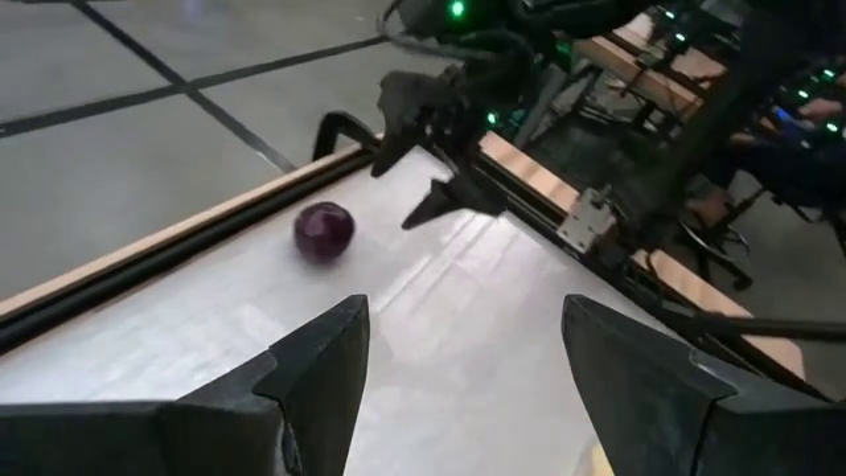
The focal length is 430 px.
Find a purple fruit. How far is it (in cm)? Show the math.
Position in the image: (324, 225)
Edge pixels: (324, 202), (324, 261)
Span in the image = 261 - 202 = 59 px
Actual span ≈ 6.4 cm
Distance = focal length * actual span / span in the image = 430 * 6.4 / 59 = 46.6 cm
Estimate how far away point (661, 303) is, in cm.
63.7
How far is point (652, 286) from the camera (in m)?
0.67
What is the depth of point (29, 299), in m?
0.34
